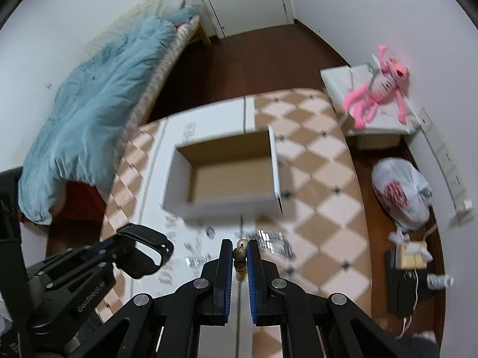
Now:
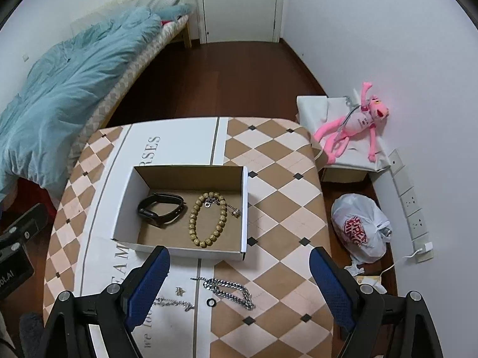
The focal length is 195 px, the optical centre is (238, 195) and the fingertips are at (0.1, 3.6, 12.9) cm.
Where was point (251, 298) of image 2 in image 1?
[291, 248]
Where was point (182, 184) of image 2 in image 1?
[219, 156]
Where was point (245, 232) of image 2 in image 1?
[277, 179]
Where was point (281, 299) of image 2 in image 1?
[319, 246]
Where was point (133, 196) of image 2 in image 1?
[178, 173]
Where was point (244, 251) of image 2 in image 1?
[279, 196]
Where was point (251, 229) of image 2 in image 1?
[286, 183]
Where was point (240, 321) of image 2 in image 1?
[282, 270]
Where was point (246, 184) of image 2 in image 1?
[274, 143]
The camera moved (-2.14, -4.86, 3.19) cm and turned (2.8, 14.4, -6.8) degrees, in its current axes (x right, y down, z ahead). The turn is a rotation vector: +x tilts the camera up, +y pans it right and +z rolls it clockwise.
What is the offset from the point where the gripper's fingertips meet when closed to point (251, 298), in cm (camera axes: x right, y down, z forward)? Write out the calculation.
In image 1: (291, 248)
Lens distortion: too large to triangulate
Depth by eye ≈ 24.7 cm
Right of the camera ≈ 1.8 cm
Down from the camera ≈ 14.5 cm
Offset = (right, down, depth) - fingertips = (1.8, 14.5, 24.7) - (0.1, 3.6, 12.9) = (1.7, 10.9, 11.8) cm
Between the fingers? no
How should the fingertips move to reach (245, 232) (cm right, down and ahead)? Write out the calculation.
In image 1: (277, 179)
Lens distortion: small
Corrected for the turn = (277, 179) rotated by (-2.8, -14.4, 6.8) degrees = (229, 191)
Parallax in y = 191 - 232 = -41 px
Pixels from centre = 191 - 195 = -4 px
Depth = (focal length × move down - pixels from centre × move ahead) / parallax = (195 × (-4.86) - (-4) × 3.19) / (-41) = (-947.7 - (-12.76)) / (-41) = -934.94 / (-41) = 22.8 cm
Right of the camera = (x - centre x) × depth / focal length = (245 - 238) × 22.8 / 195 = 0.8 cm
Down from the camera = (y - centre y) × depth / focal length = (232 - 195) × 22.8 / 195 = 4.3 cm
Offset = (right, down, depth) - fingertips = (0.8, 4.3, 22.8) - (0.1, 3.6, 12.9) = (0.7, 0.7, 9.9) cm
Between the fingers? no
